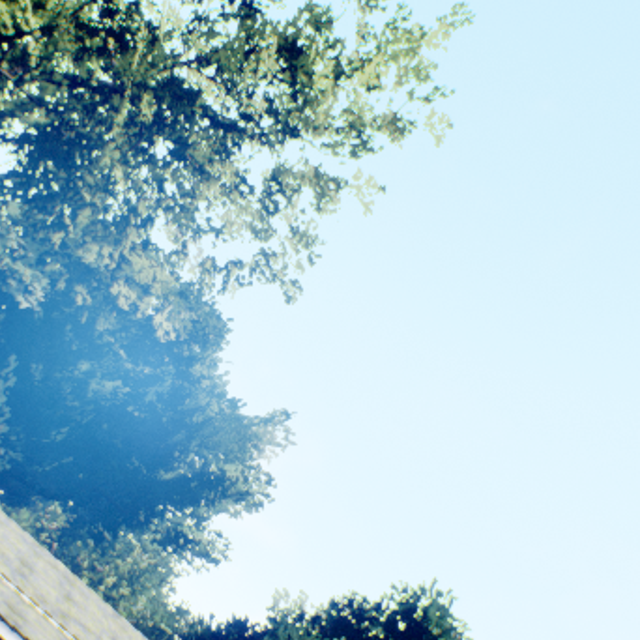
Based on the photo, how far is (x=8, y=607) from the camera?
1453 cm

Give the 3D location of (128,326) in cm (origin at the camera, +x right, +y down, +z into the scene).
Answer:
(-1529, 62, 4573)

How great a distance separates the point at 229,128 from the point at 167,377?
33.1 metres

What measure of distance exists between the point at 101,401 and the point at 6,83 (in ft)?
114

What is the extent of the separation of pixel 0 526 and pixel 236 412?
3139 centimetres

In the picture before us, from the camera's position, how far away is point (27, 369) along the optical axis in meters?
45.1

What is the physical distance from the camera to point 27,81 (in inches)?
513

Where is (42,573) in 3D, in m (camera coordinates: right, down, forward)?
(-10.30, 9.43, 19.83)

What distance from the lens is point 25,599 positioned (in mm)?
17297

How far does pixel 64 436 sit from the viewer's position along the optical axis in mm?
44337

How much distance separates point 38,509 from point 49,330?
133ft

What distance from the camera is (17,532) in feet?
71.8

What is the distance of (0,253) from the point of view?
39996 millimetres

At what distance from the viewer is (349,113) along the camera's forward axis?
571 inches

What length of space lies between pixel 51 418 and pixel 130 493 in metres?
12.8

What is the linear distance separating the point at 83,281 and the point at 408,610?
4191cm

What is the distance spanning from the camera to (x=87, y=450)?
4704 centimetres

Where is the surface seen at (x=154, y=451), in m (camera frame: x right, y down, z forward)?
(-15.50, 12.37, 52.86)
